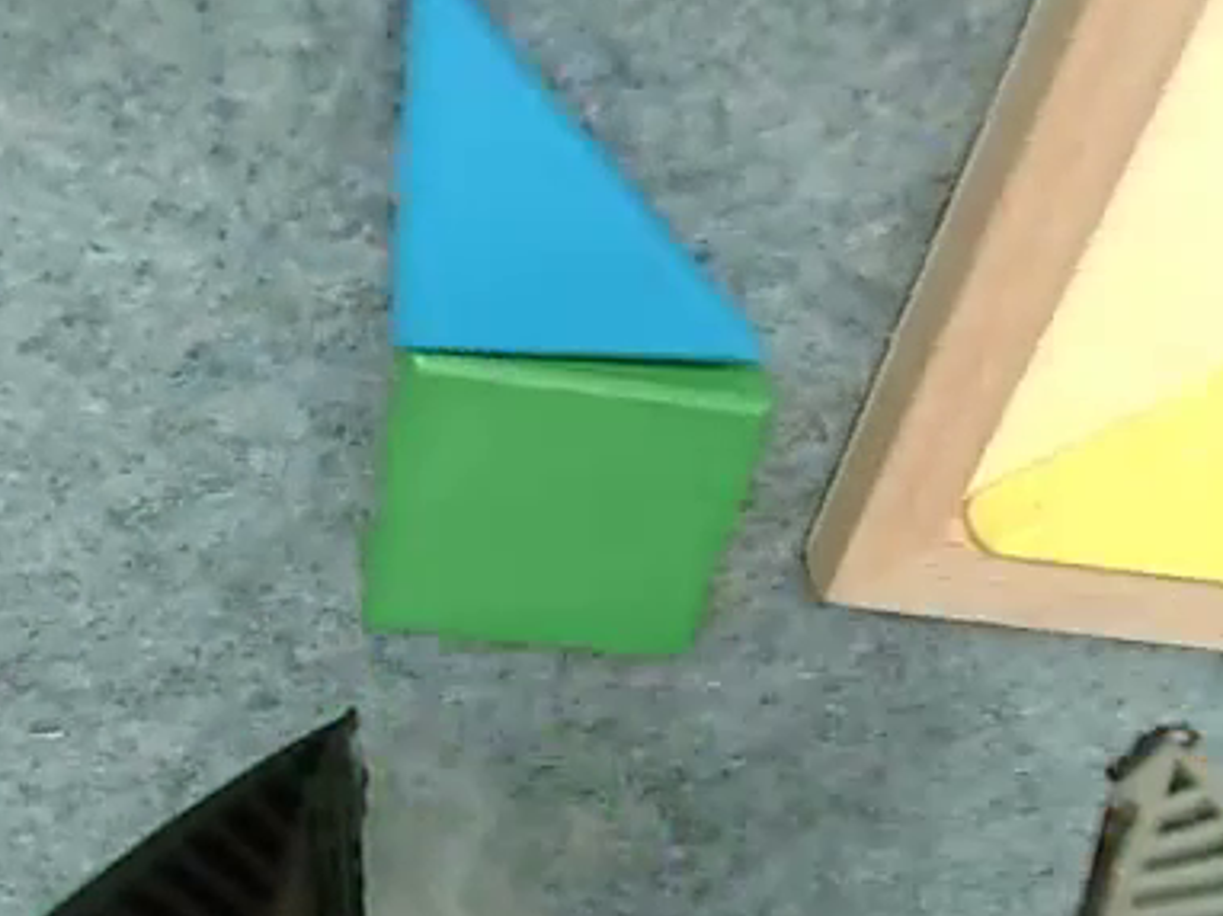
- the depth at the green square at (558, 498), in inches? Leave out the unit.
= 5.5
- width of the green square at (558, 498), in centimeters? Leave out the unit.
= 3.5
